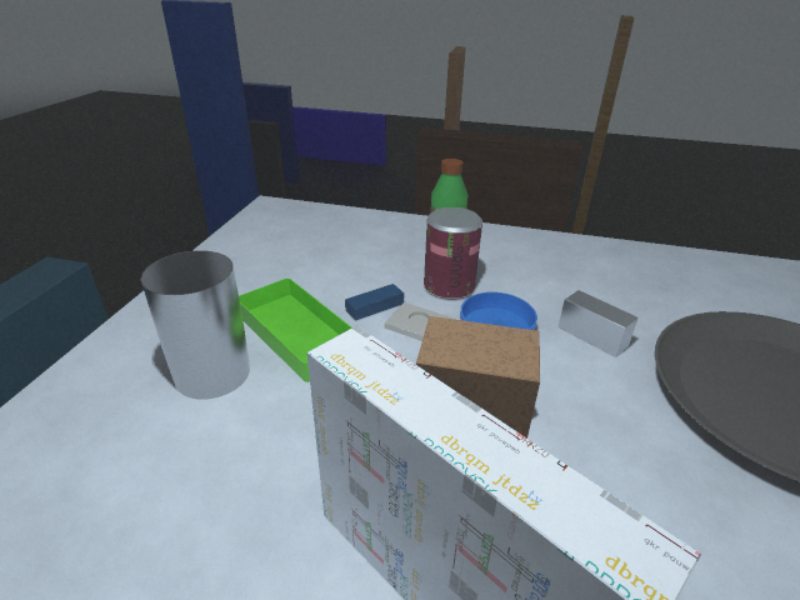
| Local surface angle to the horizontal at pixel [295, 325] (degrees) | 0 deg |
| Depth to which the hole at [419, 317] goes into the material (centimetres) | 0.6 centimeters |
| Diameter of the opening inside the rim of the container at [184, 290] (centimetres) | 8.4 centimeters |
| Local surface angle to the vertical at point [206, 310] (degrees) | 0 deg |
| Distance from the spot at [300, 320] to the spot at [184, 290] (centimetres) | 15.6 centimeters |
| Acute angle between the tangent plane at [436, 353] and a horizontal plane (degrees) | 0 deg |
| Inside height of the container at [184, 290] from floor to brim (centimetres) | 12.9 centimeters |
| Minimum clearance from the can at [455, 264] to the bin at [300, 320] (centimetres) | 15.1 centimeters |
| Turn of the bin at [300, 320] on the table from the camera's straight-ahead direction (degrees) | 41 deg |
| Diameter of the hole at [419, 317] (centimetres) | 2.7 centimeters |
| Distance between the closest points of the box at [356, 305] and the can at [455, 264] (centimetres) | 4.3 centimeters |
